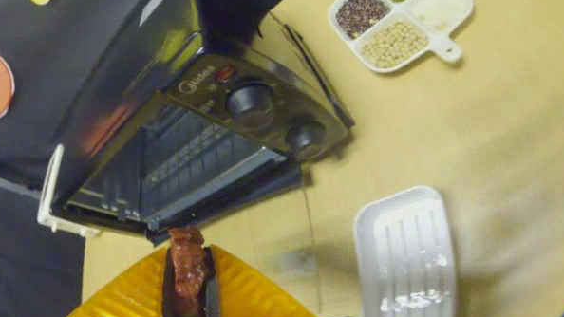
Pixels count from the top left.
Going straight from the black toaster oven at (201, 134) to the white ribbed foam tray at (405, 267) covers 31.7 cm.
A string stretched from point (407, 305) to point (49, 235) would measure 95.0 cm.
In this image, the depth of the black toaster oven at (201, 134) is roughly 40.6 cm.
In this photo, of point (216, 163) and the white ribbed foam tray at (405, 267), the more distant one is point (216, 163).
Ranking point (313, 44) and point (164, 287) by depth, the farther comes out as point (313, 44).
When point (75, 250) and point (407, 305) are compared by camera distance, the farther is point (75, 250).
